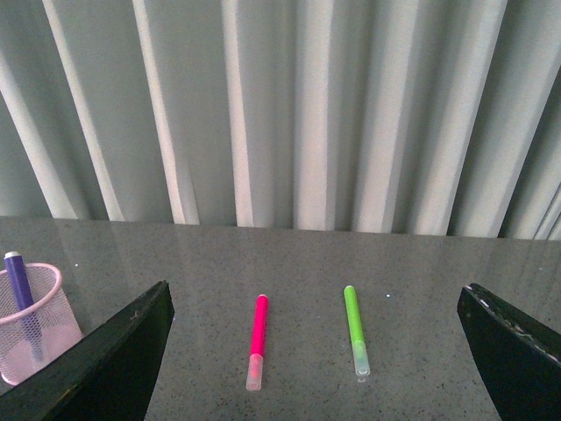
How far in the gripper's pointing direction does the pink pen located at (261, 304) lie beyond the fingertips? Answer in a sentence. Counting only the direction the gripper points, the pink pen is ahead of the jaw tips by 10.1 inches.
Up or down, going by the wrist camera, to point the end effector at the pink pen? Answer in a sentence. As shown by the wrist cam, the gripper reaches the pink pen in aim by moving down.
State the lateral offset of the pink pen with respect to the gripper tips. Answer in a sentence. The horizontal offset in the image from the tool tip to the pink pen is 1.3 inches to the left.
